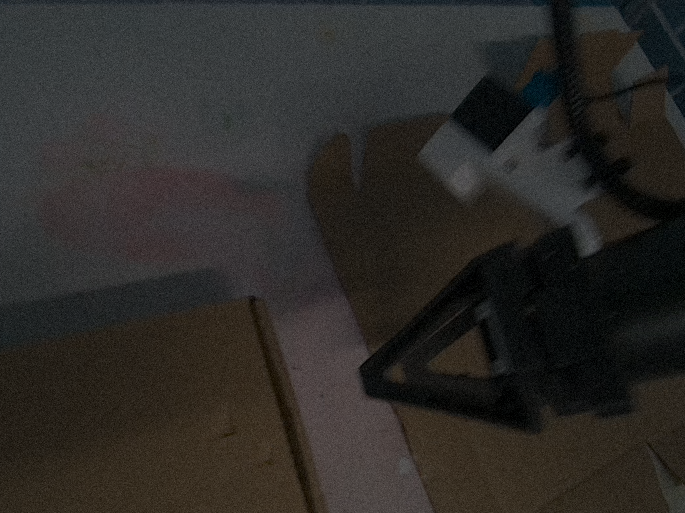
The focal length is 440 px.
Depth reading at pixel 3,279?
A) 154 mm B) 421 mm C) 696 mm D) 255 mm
D)
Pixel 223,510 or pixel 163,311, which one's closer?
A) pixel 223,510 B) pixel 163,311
A)
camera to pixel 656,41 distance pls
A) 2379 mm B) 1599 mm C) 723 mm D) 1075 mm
C)
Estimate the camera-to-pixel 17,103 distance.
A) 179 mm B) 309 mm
B)
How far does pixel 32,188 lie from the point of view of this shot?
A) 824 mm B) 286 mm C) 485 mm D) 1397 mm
B)
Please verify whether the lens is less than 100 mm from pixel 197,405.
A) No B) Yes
A)
